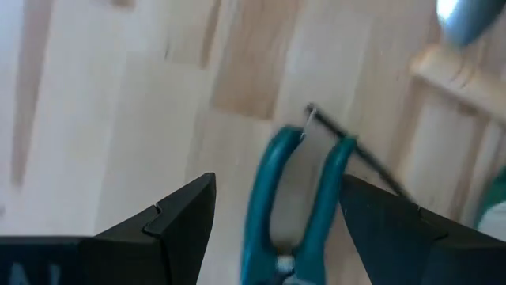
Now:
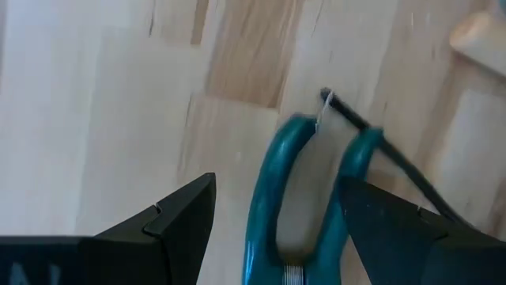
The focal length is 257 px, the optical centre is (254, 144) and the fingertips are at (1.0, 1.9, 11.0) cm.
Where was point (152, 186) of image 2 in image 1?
[164, 185]
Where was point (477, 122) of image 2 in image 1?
[435, 131]
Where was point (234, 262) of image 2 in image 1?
[233, 254]
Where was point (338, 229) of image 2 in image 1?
[322, 222]
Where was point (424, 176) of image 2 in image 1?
[395, 176]
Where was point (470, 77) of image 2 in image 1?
[428, 96]
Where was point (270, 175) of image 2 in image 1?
[264, 178]
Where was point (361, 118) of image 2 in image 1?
[340, 128]
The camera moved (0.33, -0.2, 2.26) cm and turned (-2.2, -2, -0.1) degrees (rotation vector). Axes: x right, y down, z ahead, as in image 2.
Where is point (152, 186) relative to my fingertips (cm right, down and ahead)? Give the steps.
In image 1: (164, 185)
Lens distortion: small
With the camera's turn undone = (164, 185) rotated by (2.2, 2, 0.1) degrees = (174, 174)
Disparity in x = 174 - 152 = 22 px
Pixels from centre = 174 - 254 = -80 px
Depth = (focal length * move right - pixels from centre * move ahead) / disparity = (257 * 0.33 - (-80) * 2.26) / 22 = (84.81 - (-180.8)) / 22 = 265.61 / 22 = 12.1 cm
Right of the camera = (x - centre x) * depth / focal length = (152 - 254) * 12.1 / 257 = -4.8 cm
Down from the camera = (y - centre y) * depth / focal length = (186 - 144) * 12.1 / 257 = 2.0 cm
From the fingertips = (right, down, depth) - fingertips = (-4.8, 2.0, 12.1) - (1.0, 1.9, 11.0) = (-5.8, 0.1, 1.1) cm
Between the fingers? no
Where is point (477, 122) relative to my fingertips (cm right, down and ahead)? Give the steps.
In image 1: (435, 131)
Lens distortion: small
With the camera's turn undone = (435, 131) rotated by (2.2, 2, 0.1) degrees = (449, 121)
Disparity in x = 449 - 477 = -28 px
Pixels from centre = 449 - 254 = 195 px
Depth = (focal length * move right - pixels from centre * move ahead) / disparity = (257 * 0.33 - 195 * 2.26) / (-28) = (84.81 - 440.7) / (-28) = -355.89 / (-28) = 12.7 cm
Right of the camera: about 11.2 cm
Down from the camera: about -1.1 cm
From the fingertips = (right, down, depth) - fingertips = (11.2, -1.1, 12.7) - (1.0, 1.9, 11.0) = (10.2, -3.0, 1.7) cm
Between the fingers? no
